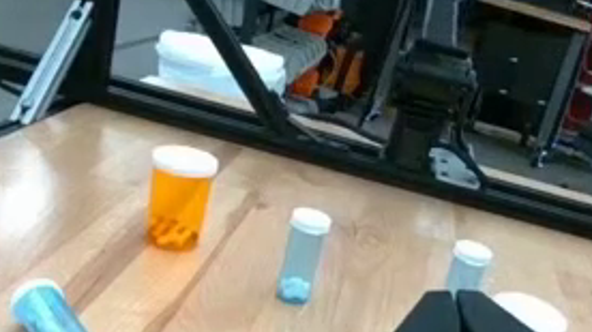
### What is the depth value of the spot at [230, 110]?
2.7 ft

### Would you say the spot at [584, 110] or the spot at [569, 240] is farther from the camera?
the spot at [584, 110]

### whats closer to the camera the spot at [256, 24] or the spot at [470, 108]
the spot at [470, 108]

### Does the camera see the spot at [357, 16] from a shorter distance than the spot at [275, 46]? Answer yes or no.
no

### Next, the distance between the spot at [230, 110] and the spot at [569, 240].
1.3 ft

